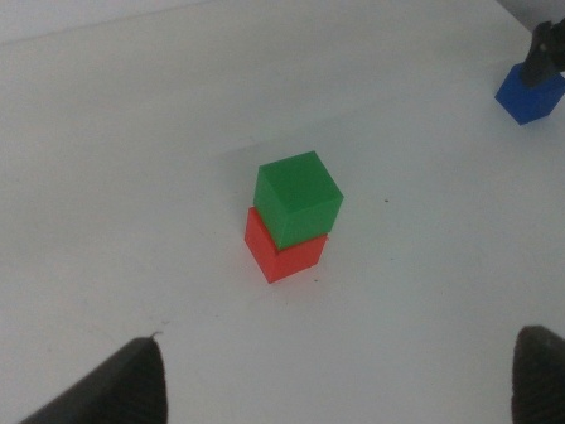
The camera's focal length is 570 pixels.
Operator: my fingertips and the red cube @ (283,263), less than 0.58 m apart?
1. No
2. Yes
Robot: 2. Yes
Operator: Which direction, left or right, aligns the end effector with the green cube @ (299,196)?
1. left
2. right
Robot: 1. left
Operator: What's the along-axis gap between the gripper tips and the green cube @ (299,196)?
1. 0.305 m
2. 0.165 m
Robot: 1. 0.305 m
